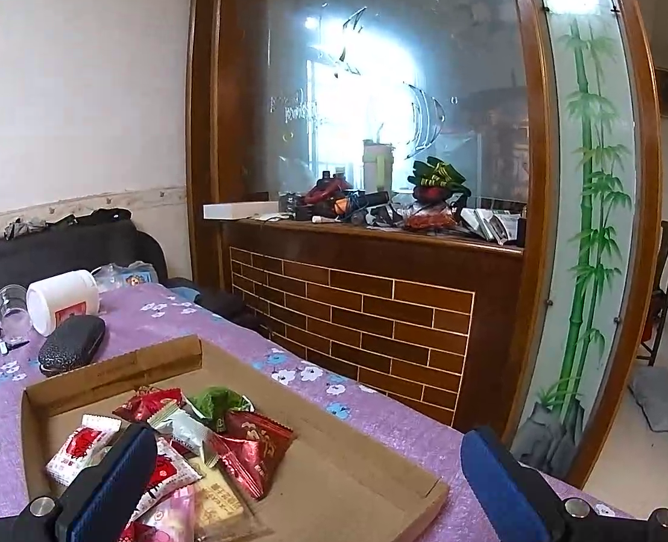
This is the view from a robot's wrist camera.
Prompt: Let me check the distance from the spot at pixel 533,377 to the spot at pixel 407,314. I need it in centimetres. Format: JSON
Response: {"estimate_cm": 39.5}

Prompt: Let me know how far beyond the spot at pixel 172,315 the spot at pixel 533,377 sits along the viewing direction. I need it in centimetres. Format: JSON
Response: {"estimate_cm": 34.3}

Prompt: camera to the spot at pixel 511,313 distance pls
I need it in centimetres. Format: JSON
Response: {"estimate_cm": 76.6}

